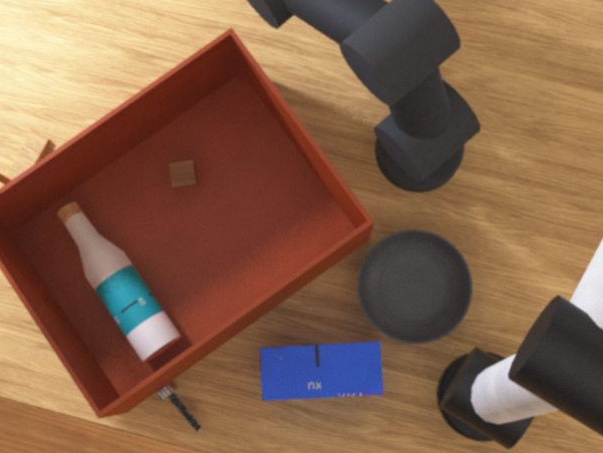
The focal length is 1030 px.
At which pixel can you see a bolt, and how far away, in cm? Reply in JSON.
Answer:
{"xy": [178, 404], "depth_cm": 135.3}

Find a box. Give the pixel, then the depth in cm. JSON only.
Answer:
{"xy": [321, 371], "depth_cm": 128.5}

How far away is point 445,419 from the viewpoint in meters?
1.342

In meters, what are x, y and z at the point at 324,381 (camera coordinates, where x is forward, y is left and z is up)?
(1.283, -0.028, -0.193)

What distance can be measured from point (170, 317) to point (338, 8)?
48.8 centimetres

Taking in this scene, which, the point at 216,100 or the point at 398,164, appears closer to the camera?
the point at 398,164

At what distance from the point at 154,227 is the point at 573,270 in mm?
568

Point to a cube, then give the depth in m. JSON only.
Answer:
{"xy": [183, 176], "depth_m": 1.379}

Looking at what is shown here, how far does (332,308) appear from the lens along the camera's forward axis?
1384 mm

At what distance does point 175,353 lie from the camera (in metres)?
1.378

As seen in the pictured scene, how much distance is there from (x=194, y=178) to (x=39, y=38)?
31.4cm

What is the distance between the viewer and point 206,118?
4.668ft

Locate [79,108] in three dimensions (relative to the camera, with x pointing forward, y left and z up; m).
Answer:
(1.433, 0.312, 0.166)

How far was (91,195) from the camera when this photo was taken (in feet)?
4.631

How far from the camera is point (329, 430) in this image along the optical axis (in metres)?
1.362

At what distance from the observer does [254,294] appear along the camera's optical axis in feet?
4.549

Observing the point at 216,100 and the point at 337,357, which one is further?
the point at 216,100

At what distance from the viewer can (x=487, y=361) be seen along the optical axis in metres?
1.242

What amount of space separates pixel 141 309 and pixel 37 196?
0.203m
